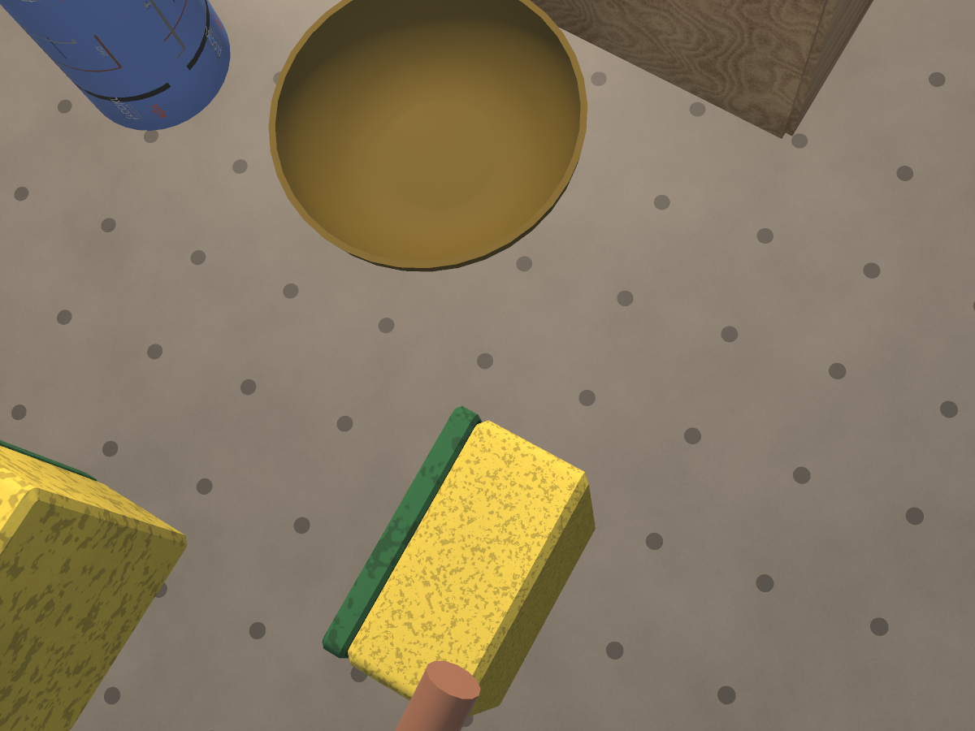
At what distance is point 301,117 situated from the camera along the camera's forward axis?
55.3cm

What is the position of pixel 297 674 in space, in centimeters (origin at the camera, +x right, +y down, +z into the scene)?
(-8.2, 13.4, 51.9)

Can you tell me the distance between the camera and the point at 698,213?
55.0 cm

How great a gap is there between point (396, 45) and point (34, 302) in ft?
0.69

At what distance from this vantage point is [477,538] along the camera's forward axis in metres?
0.26

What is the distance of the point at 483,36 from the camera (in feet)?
1.84

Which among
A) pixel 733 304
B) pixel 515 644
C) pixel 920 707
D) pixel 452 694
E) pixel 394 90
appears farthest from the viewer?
pixel 394 90

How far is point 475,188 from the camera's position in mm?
560

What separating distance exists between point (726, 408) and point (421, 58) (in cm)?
21.9

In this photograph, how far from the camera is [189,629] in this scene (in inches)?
20.81

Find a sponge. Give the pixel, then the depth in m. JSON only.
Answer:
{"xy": [467, 562], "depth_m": 0.263}

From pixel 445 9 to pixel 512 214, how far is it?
0.10 metres

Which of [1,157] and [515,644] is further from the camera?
[1,157]

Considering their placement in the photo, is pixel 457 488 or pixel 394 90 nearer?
pixel 457 488

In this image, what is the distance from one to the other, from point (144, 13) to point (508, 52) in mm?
164

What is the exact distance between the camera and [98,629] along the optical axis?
32.3 cm

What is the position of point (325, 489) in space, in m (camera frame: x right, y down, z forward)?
(-0.073, 0.055, 0.537)

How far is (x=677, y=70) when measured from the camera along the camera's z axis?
1.807ft
